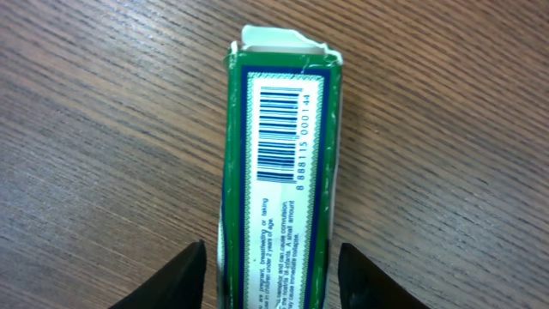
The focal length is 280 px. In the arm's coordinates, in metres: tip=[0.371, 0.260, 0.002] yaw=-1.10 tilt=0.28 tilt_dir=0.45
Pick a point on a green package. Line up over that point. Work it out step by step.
Green package: pixel (285, 68)
Where the gripper would land: (271, 256)
Error right in the picture ≈ 0.003 m
Error up in the picture ≈ 0.058 m
Picture right, in the arm's axes = (cos(yaw), sin(yaw)) = (cos(-1.10), sin(-1.10)) = (0.454, -0.891)
Picture up, in the arm's axes = (-sin(yaw), cos(yaw)) = (0.891, 0.454)
Move = error right × picture right + error up × picture up = 0.003 × (0.454, -0.891) + 0.058 × (0.891, 0.454) = (0.053, 0.024) m
Goal = tip + move = (0.371, 0.260) + (0.053, 0.024) = (0.424, 0.284) m
Distance to move = √(0.053² + 0.024²) = 0.058 m
Lined up before the move (within 0.02 m)? 0.058 ≥ 0.02, so no
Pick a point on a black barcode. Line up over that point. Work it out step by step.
Black barcode: pixel (279, 99)
Where the gripper would land: (271, 256)
Error right in the picture ≈ 0.001 m
Error up in the picture ≈ 0.051 m
Picture right, in the arm's axes = (cos(yaw), sin(yaw)) = (cos(-1.10), sin(-1.10)) = (0.454, -0.891)
Picture up, in the arm's axes = (-sin(yaw), cos(yaw)) = (0.891, 0.454)
Move = error right × picture right + error up × picture up = 0.001 × (0.454, -0.891) + 0.051 × (0.891, 0.454) = (0.046, 0.022) m
Goal = tip + move = (0.371, 0.260) + (0.046, 0.022) = (0.417, 0.282) m
Distance to move = √(0.046² + 0.022²) = 0.051 m
Lined up before the move (within 0.02 m)? 0.051 ≥ 0.02, so no
